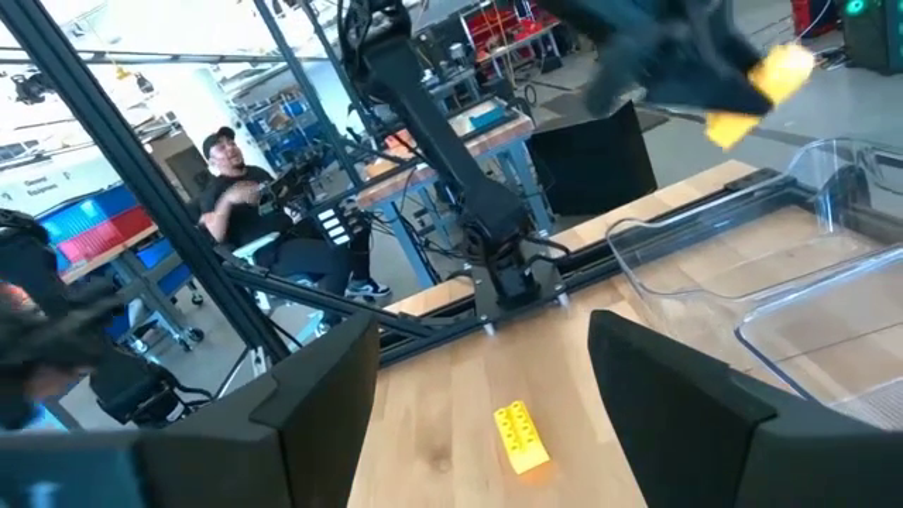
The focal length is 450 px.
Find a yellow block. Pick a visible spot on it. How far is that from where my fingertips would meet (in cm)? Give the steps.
Where the fingertips would meet: pixel (493, 328), depth: about 10.9 cm
Yellow block: pixel (525, 449), depth: about 39.9 cm
Forward = object depth - fingertip depth = 39.9 - 10.9 = 29.0 cm
Right of the fingertips: about 5.7 cm
Down from the fingertips: about 15.7 cm
Total distance = sqrt(forward^2 + right^2 + down^2) = sqrt(29.0^2 + 5.7^2 + 15.7^2) = 33.5 cm
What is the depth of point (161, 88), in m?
4.039
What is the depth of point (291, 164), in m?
1.939
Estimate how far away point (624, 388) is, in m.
0.089
